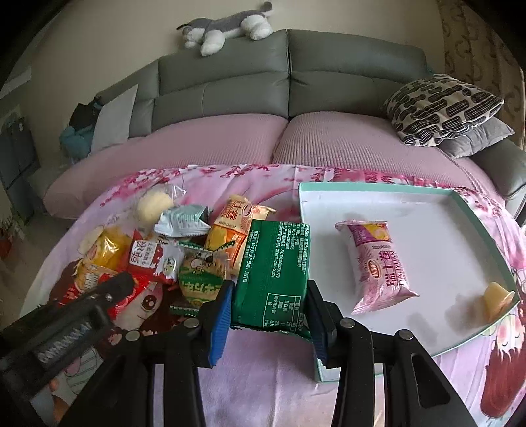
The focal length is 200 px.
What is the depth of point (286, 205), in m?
0.279
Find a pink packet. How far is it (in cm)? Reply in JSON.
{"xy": [382, 285], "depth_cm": 14.4}
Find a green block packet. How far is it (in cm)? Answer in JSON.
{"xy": [271, 289], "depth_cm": 10.9}
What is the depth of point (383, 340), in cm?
6.7
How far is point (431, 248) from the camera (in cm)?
19.5
